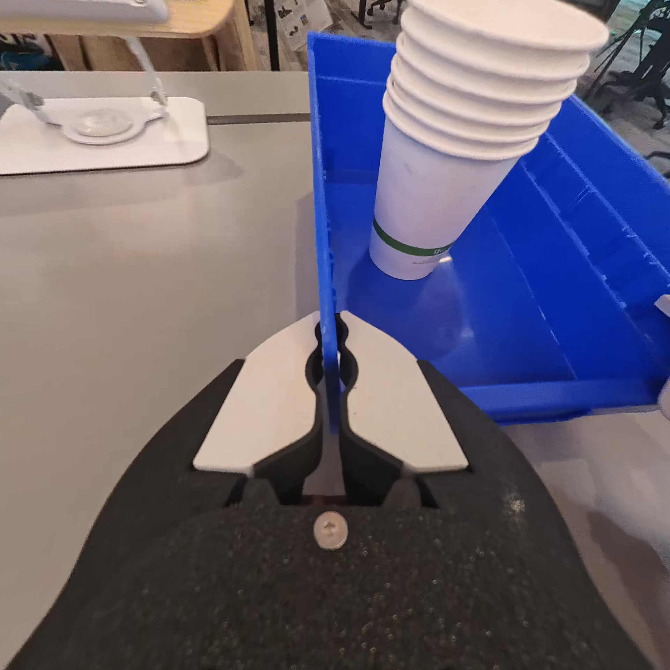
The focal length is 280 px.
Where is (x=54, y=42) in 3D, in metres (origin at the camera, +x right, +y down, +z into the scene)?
(-0.843, -0.881, 0.845)

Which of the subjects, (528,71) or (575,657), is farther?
(528,71)

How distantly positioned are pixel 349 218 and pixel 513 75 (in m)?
0.17

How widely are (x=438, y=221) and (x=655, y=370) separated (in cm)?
15.8

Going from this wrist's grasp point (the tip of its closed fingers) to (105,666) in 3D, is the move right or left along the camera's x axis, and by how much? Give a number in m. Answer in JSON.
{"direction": "left", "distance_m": 0.028}

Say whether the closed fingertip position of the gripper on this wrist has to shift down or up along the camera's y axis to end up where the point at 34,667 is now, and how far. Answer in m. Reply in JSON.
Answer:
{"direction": "down", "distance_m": 0.055}

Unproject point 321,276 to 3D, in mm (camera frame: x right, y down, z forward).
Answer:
(-6, -25, 120)

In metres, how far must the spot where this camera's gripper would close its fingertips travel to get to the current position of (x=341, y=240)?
0.14

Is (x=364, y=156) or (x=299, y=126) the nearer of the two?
(x=364, y=156)

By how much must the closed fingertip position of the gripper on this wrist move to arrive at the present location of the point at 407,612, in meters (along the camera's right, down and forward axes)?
(0.012, 0.049, -0.103)

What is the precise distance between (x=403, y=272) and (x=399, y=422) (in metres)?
0.18

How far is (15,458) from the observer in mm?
162

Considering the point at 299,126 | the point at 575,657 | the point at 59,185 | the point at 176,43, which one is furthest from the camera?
the point at 176,43

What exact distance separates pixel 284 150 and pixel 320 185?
0.879 ft

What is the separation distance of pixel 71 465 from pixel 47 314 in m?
0.12

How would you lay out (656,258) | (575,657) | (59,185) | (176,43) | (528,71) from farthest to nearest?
1. (176,43)
2. (59,185)
3. (656,258)
4. (528,71)
5. (575,657)

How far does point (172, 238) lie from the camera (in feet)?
0.86

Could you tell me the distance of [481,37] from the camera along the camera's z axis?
0.11 m

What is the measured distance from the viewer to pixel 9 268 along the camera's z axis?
23.0 centimetres

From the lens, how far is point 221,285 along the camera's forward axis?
0.24 m

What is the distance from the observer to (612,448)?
7.55 inches

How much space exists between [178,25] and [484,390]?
35.3 centimetres

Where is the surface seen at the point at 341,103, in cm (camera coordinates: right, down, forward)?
(0.6, -21.2, 25.7)

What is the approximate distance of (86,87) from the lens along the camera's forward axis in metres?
0.40

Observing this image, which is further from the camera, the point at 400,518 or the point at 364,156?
the point at 364,156

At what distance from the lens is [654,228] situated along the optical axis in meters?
0.17

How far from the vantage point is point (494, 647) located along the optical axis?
1.48 inches
